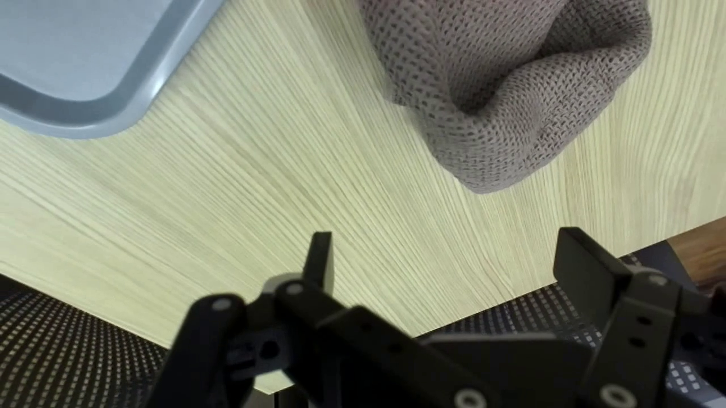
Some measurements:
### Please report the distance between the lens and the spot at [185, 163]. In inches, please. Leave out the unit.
12.8

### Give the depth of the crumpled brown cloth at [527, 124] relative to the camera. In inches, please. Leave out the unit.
9.3

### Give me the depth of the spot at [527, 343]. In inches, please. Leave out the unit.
3.7

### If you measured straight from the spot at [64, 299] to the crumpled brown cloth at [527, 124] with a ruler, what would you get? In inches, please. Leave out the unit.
17.7

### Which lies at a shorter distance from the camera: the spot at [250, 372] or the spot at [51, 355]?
spot at [250, 372]

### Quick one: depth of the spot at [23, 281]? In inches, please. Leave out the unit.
15.1

